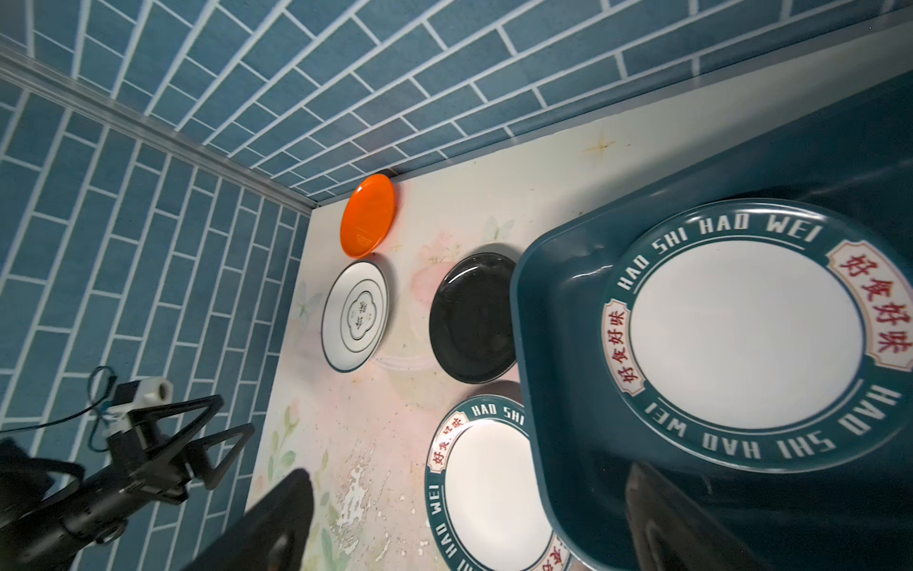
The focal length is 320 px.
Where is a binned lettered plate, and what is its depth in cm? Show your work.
Pixel: (756, 334)
Edges: (755, 471), (758, 201)
Apparent size = √((758 - 755)² + (471 - 201)²) = 270 px
Physical size ≈ 18.2 cm
Distance = focal length · physical size / apparent size = 320 · 18.2 / 270 = 21.6 cm
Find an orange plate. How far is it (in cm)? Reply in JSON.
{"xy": [372, 203], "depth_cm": 59.8}
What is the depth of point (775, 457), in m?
0.211
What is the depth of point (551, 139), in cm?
40.6
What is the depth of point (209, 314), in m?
0.659
